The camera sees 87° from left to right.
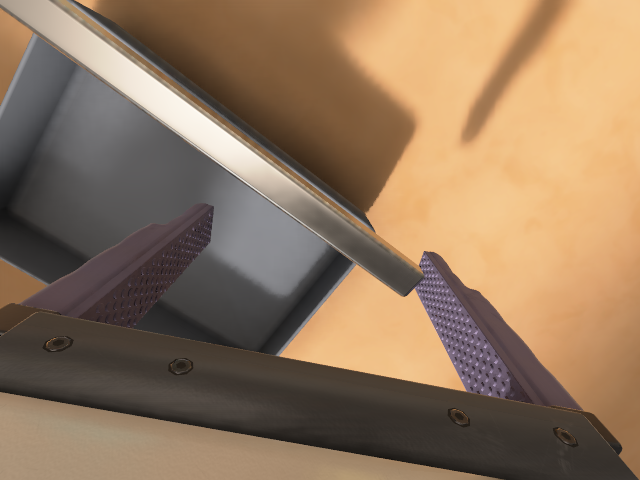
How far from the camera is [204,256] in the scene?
0.861 feet

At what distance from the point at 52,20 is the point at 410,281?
0.145 meters

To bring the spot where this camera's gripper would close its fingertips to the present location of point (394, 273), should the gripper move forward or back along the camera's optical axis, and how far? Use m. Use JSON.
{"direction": "back", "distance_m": 0.078}

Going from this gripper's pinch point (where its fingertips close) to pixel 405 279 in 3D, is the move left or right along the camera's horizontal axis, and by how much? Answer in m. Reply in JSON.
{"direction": "right", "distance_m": 0.035}

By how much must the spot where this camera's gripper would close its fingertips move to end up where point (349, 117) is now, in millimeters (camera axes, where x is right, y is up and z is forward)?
(23, 92, 36)

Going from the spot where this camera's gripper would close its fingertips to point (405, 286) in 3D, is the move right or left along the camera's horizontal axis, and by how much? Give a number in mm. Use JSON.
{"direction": "right", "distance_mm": 35}

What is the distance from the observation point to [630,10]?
22.7 cm

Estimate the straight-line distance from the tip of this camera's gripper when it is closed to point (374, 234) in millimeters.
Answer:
82

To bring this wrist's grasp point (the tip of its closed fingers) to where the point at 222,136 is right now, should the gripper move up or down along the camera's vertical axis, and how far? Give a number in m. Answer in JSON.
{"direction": "up", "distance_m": 0.038}

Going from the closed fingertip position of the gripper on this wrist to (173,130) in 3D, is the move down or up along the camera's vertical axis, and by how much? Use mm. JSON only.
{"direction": "up", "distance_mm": 40}

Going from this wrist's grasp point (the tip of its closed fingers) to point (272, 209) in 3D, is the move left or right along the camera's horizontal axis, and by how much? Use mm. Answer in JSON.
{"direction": "left", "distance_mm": 34}

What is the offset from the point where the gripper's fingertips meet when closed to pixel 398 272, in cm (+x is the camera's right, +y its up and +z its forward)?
(3.2, -0.9, -7.8)

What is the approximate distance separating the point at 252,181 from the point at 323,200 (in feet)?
0.085

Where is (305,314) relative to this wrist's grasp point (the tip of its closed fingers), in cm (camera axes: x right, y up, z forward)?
(-0.8, -4.9, 3.2)

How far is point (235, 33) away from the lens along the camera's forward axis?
22.6 centimetres

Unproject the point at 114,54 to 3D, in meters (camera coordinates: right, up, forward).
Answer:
(-0.064, 0.057, 0.105)

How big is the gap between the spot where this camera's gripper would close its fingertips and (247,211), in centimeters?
7.3

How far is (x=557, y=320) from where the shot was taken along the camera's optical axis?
30.1 centimetres

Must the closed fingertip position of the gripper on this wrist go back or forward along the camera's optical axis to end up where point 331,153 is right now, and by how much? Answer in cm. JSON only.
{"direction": "forward", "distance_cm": 4.3}
